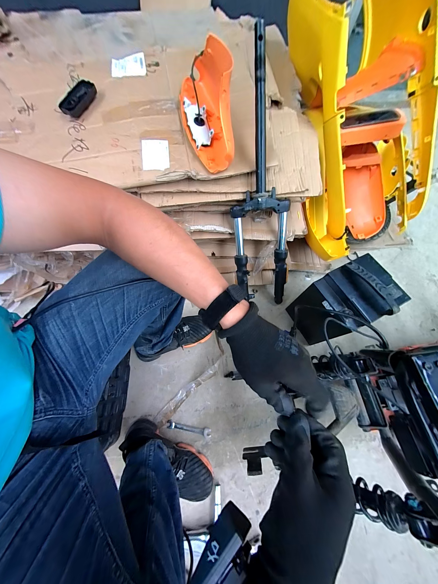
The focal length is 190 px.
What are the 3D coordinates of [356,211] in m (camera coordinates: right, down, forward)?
(0.567, -0.330, 0.786)

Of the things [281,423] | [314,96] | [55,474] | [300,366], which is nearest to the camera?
[300,366]

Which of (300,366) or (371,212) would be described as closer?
(300,366)

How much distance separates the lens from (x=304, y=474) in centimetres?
18.0

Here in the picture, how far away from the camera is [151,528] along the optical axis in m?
0.294

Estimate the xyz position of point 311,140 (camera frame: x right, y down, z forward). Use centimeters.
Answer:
(27.4, -45.0, 56.9)

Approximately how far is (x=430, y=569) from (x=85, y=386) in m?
0.945

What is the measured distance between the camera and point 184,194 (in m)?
0.542

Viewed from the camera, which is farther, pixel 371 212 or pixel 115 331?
pixel 371 212

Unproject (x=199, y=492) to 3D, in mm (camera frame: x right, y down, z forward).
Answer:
(-51, 512, 488)

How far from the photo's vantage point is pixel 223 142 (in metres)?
0.531

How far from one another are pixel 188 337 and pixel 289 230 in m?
0.484

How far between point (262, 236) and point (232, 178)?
0.192m

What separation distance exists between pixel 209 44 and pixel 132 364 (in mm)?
846

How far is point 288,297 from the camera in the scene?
770 mm

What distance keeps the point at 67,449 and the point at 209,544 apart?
0.266 m

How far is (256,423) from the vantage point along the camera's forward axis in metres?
0.599

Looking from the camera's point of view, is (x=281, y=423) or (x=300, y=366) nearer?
(x=300, y=366)

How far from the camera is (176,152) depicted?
51.0cm

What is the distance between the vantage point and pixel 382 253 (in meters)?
0.849

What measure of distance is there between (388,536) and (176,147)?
1.177m

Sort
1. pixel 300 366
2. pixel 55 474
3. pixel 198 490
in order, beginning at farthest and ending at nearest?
pixel 198 490
pixel 55 474
pixel 300 366

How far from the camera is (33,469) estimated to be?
271 millimetres
